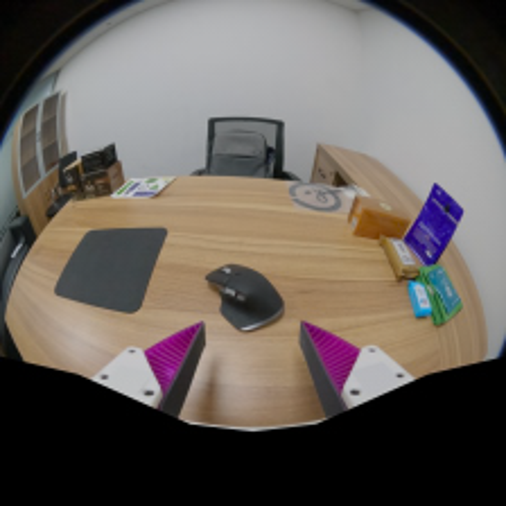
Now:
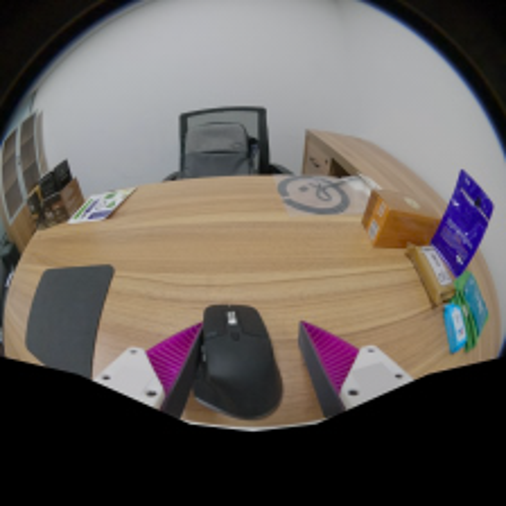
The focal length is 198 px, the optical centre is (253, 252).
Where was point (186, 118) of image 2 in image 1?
[214, 123]
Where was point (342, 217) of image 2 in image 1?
[333, 214]
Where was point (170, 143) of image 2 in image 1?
[193, 142]
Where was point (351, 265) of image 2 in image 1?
[334, 243]
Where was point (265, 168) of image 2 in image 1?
[278, 173]
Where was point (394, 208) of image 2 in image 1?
[368, 208]
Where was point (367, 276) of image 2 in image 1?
[345, 251]
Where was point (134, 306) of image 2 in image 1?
[187, 252]
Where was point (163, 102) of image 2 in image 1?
[190, 103]
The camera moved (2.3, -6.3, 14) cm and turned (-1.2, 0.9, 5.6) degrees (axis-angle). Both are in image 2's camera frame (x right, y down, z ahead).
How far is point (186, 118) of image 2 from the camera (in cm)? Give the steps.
Same point in image 1: (214, 123)
Lens distortion: too large to triangulate
Depth ≈ 75.6 cm
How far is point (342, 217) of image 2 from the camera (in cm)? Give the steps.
Same point in image 1: (333, 214)
Lens distortion: too large to triangulate
Depth ≈ 34.2 cm
